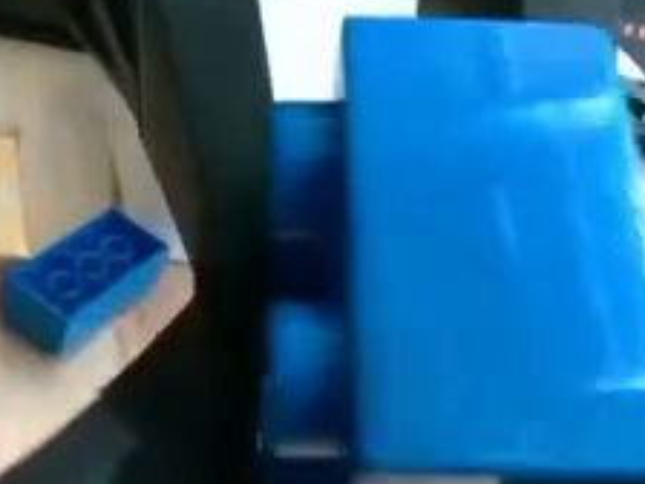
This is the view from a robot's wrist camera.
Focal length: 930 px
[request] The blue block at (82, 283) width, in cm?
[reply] 3.5 centimetres
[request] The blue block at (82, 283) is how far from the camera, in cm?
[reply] 35.0 centimetres
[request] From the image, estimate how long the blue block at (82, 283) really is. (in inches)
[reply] 2.6 inches
